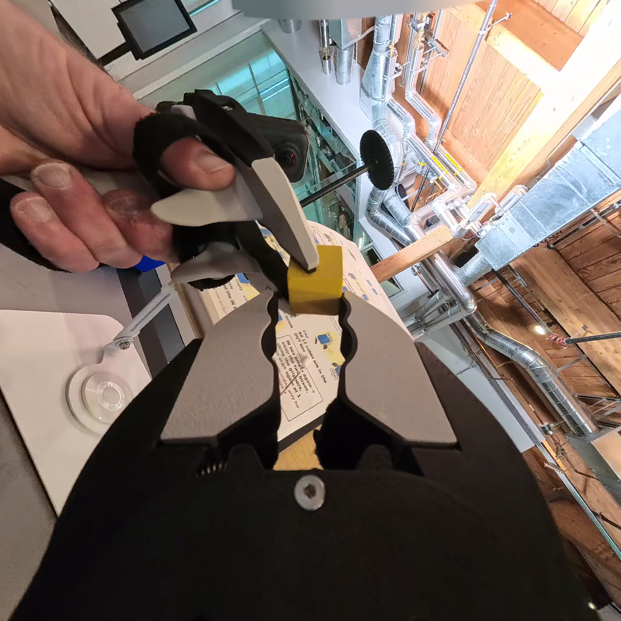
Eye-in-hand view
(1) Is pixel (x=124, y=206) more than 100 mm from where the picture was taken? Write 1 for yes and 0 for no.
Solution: 1
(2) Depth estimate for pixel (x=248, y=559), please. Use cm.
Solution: 4
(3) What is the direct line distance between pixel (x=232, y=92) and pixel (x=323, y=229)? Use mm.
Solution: 5568
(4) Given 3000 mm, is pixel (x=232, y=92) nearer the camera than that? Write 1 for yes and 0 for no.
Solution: 0
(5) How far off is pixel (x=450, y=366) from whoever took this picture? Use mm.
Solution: 4301
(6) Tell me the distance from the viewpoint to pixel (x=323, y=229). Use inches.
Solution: 19
